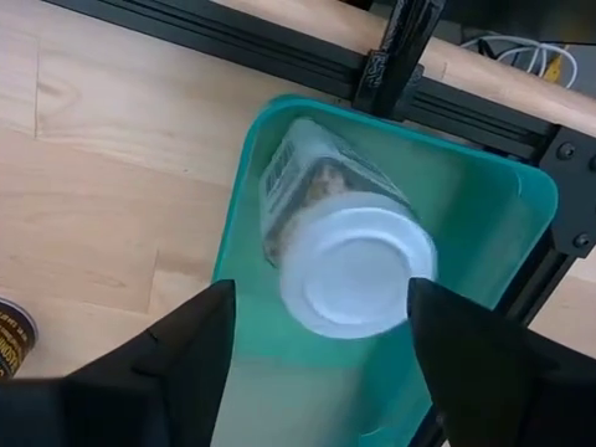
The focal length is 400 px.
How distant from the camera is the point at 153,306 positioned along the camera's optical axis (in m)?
0.243

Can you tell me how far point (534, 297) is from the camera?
24.6 cm

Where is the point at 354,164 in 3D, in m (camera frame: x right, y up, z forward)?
(0.019, 0.020, 0.137)

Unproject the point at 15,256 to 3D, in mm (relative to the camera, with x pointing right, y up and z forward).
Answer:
(-157, -18, 217)

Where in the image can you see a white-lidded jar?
(350,268)

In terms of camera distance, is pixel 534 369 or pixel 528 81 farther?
pixel 528 81

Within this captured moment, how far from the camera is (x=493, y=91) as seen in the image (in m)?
0.203

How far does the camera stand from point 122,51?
17.8cm

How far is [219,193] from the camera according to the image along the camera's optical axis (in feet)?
0.701

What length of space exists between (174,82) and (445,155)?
143 mm

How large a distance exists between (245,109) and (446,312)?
0.145 metres

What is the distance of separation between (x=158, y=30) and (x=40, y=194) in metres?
0.106

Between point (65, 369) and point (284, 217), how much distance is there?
219 millimetres

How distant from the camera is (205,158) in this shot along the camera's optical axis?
0.205 meters

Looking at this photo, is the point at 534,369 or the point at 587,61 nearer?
the point at 534,369

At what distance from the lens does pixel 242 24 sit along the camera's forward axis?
0.542 ft

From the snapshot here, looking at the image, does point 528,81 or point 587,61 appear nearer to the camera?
point 528,81

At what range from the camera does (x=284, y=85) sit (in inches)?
7.56
